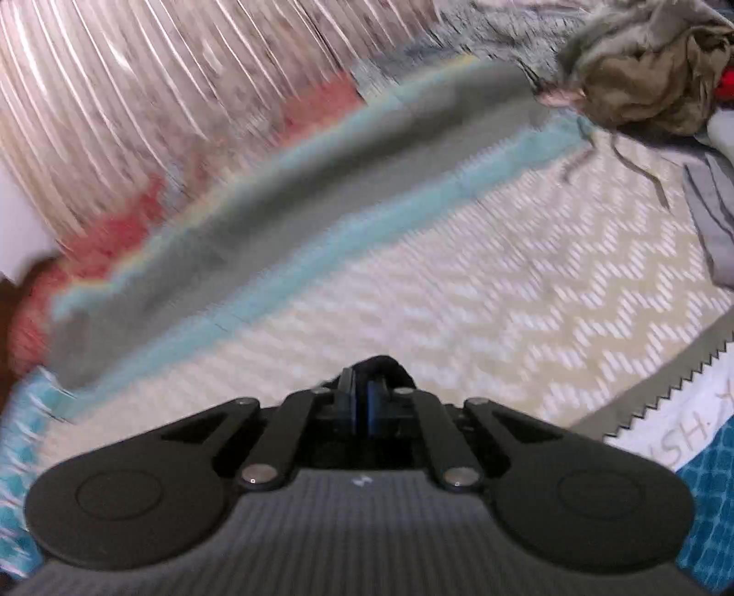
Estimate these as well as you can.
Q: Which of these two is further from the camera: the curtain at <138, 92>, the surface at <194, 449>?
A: curtain at <138, 92>
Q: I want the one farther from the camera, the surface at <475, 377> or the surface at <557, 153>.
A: surface at <557, 153>
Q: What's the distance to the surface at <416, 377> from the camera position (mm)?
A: 247
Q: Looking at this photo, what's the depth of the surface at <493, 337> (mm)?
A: 234
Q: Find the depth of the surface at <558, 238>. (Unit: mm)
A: 264
